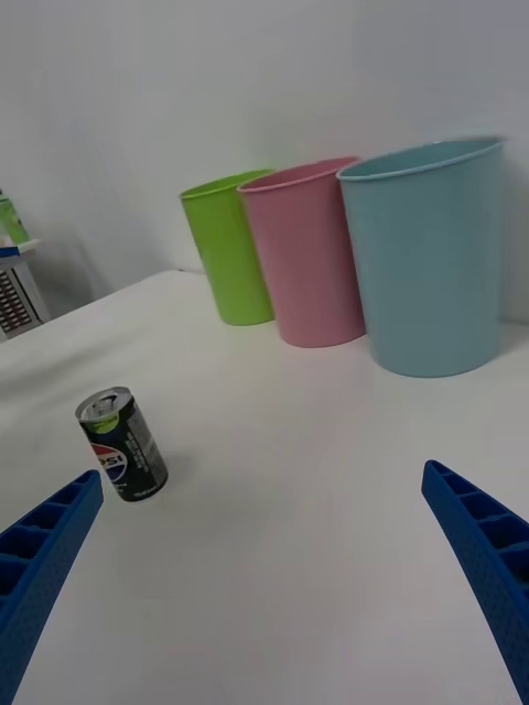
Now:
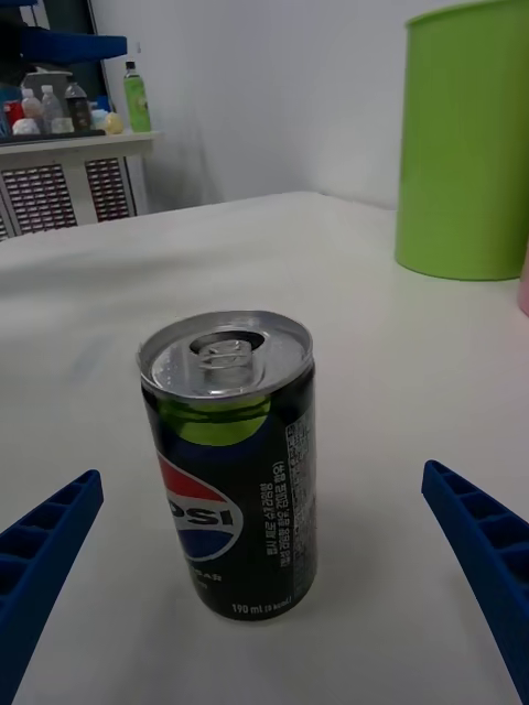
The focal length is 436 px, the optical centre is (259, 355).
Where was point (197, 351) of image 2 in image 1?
[94, 406]
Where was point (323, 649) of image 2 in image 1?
[170, 498]
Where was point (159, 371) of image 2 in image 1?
[83, 416]
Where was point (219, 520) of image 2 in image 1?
[118, 460]
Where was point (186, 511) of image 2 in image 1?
[106, 460]
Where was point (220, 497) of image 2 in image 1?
[115, 450]
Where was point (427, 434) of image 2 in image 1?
[219, 415]
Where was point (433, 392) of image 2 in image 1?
[225, 395]
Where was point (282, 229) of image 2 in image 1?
[151, 312]
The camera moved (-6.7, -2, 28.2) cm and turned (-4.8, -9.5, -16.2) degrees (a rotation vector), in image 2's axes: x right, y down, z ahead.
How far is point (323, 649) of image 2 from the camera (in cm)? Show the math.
Same point in image 1: (170, 498)
Lens distortion: small
With the camera's turn undone = (170, 498) rotated by (4.8, 9.5, 16.2) degrees = (214, 437)
Parallax in y = 437 - 649 = -212 px
Pixels from centre = 437 - 355 = 82 px
Depth = (focal length × move down - pixels from centre × move ahead) / parallax = (436 × (-2) - 82 × 28.2) / (-212) = (-872 - 2312.4) / (-212) = -3184.4 / (-212) = 15.0 cm
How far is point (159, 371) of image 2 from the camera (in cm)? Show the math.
Same point in image 1: (83, 416)
Lens distortion: small
With the camera's turn undone = (83, 416) rotated by (4.8, 9.5, 16.2) degrees = (158, 339)
Parallax in y = 339 - 371 = -32 px
Pixels from centre = 339 - 355 = -16 px
Depth = (focal length × move down - pixels from centre × move ahead) / parallax = (436 × (-2) - (-16) × 28.2) / (-32) = (-872 - (-451.2)) / (-32) = -420.8 / (-32) = 13.2 cm
